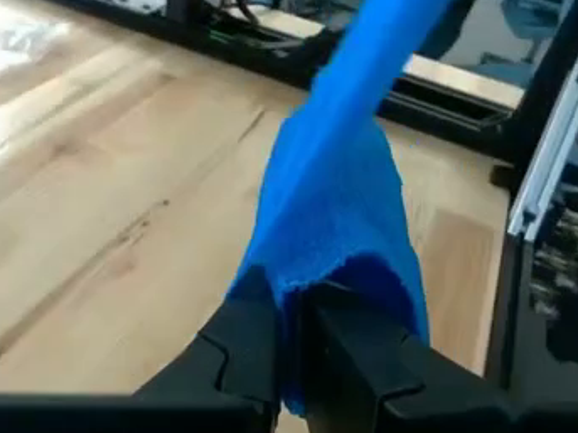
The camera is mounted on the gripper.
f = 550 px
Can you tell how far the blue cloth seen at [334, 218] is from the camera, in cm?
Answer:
Roughly 9.9 cm.
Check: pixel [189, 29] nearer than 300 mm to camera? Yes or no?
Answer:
no
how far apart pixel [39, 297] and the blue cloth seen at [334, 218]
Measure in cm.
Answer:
Looks like 26.4 cm.
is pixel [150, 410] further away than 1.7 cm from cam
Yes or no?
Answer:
yes
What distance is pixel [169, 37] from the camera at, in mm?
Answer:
Looks like 580 mm.
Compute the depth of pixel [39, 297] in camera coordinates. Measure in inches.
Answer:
12.1 in from the camera.
